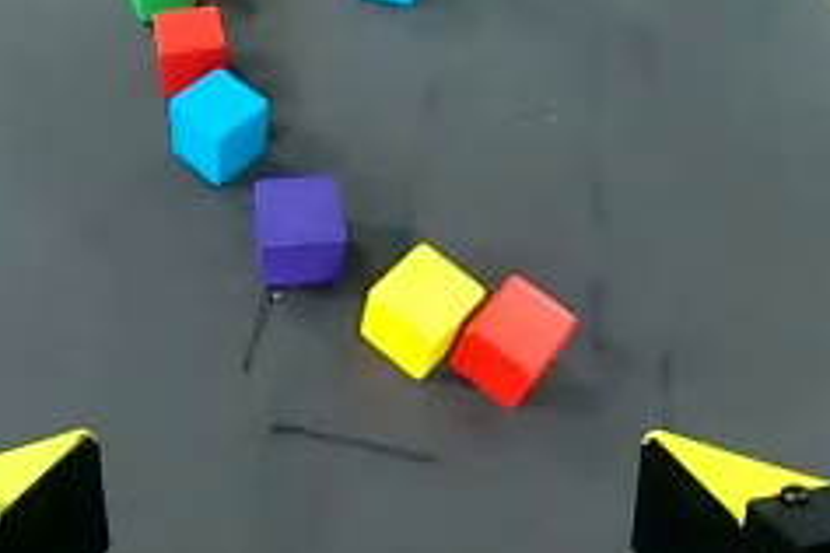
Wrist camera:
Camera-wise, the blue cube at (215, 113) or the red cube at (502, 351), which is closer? The red cube
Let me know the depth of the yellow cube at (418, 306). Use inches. 9.8 inches
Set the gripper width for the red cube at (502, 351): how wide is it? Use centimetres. 2.9 centimetres
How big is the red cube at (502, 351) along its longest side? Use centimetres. 4.2 centimetres
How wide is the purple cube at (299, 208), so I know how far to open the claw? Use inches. 1.3 inches
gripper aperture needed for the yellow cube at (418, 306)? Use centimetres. 3.1 centimetres
